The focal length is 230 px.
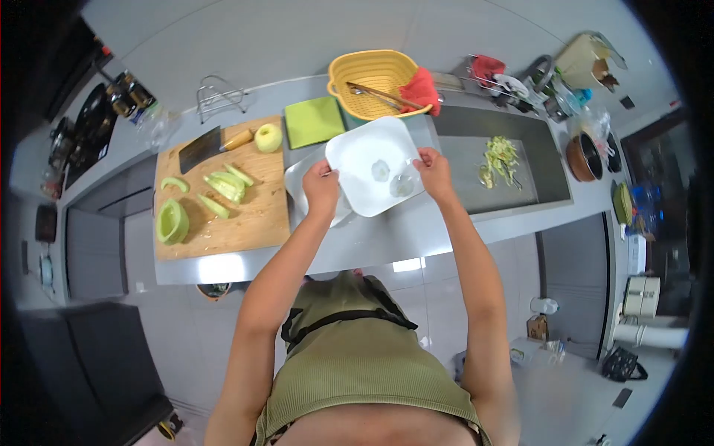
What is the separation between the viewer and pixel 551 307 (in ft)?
3.638

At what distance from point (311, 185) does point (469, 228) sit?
0.933ft

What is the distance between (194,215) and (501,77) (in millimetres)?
977

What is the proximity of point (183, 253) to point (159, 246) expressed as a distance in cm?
9.8

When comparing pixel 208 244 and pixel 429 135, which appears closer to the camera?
pixel 208 244

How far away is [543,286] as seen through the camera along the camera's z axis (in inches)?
48.52

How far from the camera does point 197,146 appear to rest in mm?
517

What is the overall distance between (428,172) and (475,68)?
1.553 ft

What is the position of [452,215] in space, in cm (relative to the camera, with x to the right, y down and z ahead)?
(17.1, -1.6, 38.0)

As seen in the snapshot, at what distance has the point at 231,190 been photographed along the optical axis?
495 millimetres

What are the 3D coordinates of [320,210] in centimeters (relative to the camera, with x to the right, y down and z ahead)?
(-5.6, -2.4, 36.7)

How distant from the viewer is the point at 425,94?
0.500m

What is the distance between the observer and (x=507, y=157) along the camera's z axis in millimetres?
814

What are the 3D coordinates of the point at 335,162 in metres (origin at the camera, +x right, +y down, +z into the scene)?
(-0.039, -0.126, 0.447)

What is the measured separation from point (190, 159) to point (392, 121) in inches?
22.63

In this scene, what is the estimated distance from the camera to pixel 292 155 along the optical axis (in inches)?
22.65

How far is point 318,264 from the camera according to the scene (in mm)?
540

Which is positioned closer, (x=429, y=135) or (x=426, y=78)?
(x=426, y=78)

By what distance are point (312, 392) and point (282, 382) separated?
42 mm

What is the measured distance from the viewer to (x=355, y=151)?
0.453 m
